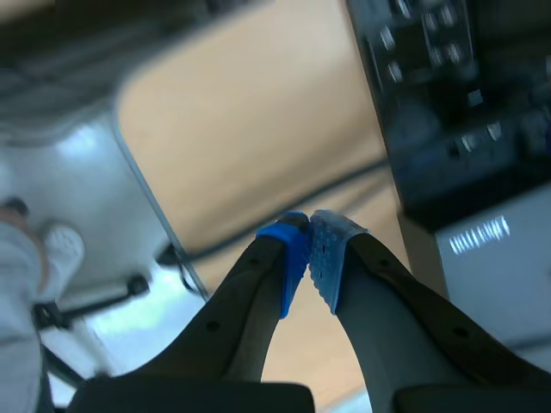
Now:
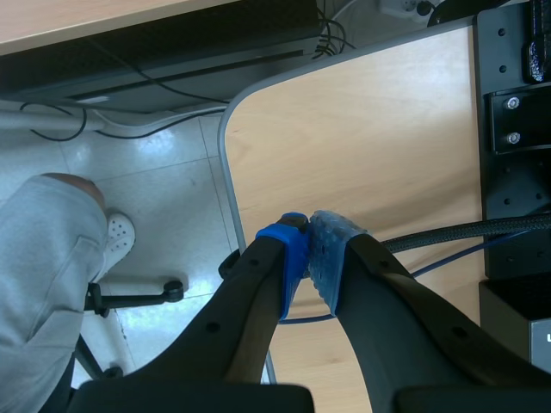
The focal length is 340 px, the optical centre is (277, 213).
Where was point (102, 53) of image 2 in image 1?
out of view
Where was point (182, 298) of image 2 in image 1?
[149, 292]
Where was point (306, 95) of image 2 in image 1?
[193, 70]
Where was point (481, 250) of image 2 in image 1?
[393, 184]
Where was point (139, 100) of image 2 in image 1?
[41, 102]
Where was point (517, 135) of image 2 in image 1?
[399, 72]
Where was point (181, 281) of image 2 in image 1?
[143, 277]
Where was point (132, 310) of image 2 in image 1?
[101, 316]
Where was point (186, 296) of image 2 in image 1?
[153, 290]
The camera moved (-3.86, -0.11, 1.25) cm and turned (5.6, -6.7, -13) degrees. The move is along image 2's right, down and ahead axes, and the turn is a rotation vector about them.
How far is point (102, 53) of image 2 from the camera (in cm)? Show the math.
In image 1: out of view, so can't triangulate
Estimated depth ≈ 47.2 cm
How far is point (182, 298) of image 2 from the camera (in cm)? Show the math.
In image 1: (149, 292)
Lens distortion: small
With the camera's turn undone = (149, 292) rotated by (-5.6, 6.7, 13) degrees = (172, 298)
Disparity in x = 172 - 182 = -10 px
Pixels from centre = 172 - 277 = -105 px
Depth = (focal length · move right - pixels from centre · move ahead) / disparity = (340 · (-3.86) - (-105) · 1.25) / (-10) = (-1312.4 - (-131.25)) / (-10) = -1181.15 / (-10) = 118.1 cm
